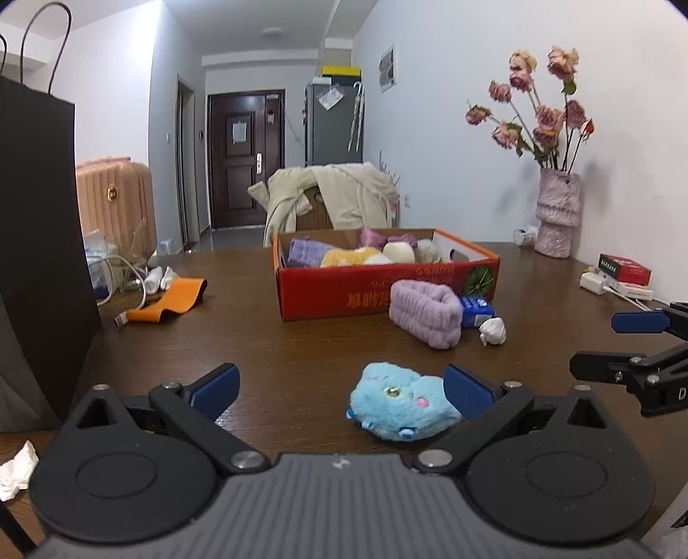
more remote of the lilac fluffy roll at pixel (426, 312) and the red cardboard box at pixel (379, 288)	the red cardboard box
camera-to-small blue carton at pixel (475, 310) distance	15 inches
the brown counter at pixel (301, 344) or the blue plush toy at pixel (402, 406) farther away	the brown counter
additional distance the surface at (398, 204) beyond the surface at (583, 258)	56 inches
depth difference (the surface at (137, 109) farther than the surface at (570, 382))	68 inches
